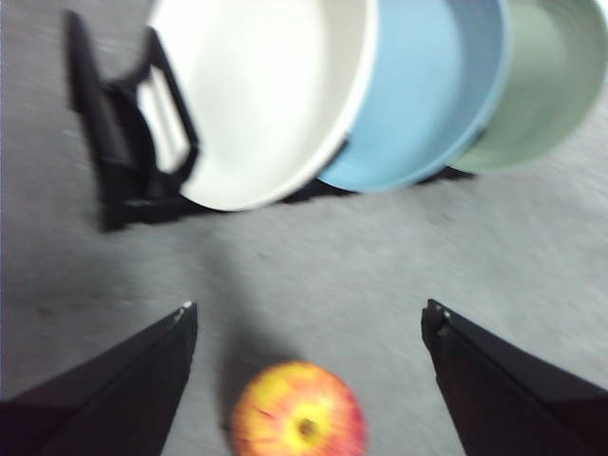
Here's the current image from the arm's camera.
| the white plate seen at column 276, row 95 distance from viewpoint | 12.1 inches |
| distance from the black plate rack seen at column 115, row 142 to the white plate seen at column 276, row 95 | 4.5 inches |
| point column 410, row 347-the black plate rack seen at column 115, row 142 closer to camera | The black plate rack seen at column 115, row 142 |
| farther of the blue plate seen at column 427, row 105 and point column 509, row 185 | Point column 509, row 185 |
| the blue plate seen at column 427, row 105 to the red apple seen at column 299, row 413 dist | 9.8 inches |
